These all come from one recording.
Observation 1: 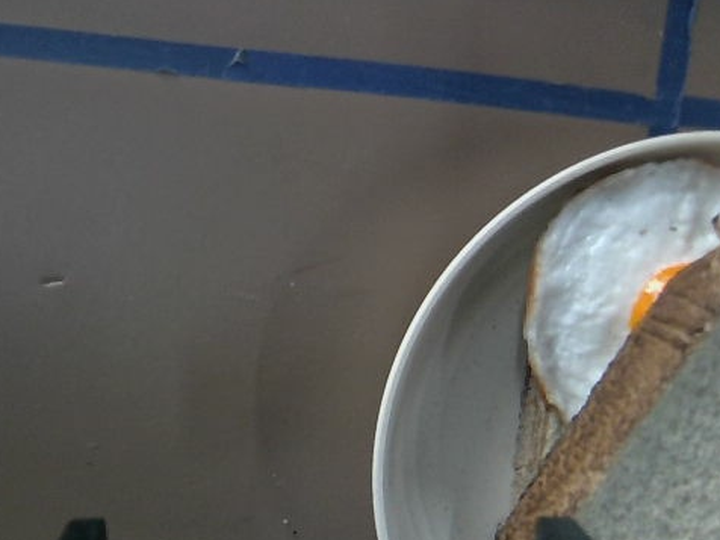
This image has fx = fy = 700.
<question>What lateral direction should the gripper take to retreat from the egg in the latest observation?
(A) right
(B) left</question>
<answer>B</answer>
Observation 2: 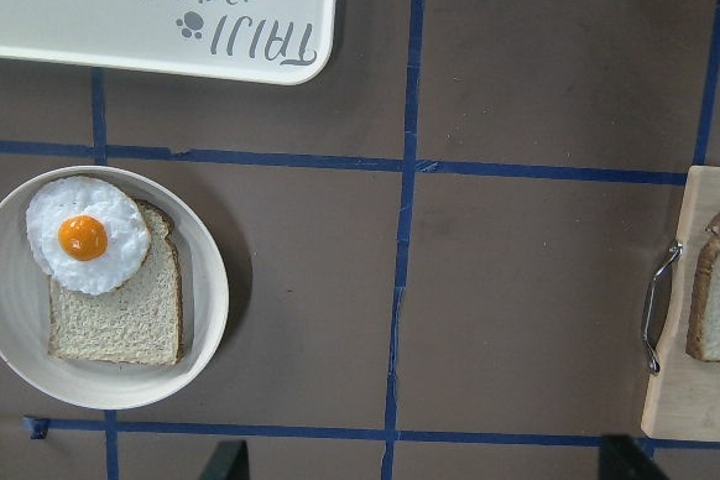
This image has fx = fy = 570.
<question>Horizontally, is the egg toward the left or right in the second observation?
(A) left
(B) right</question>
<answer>A</answer>
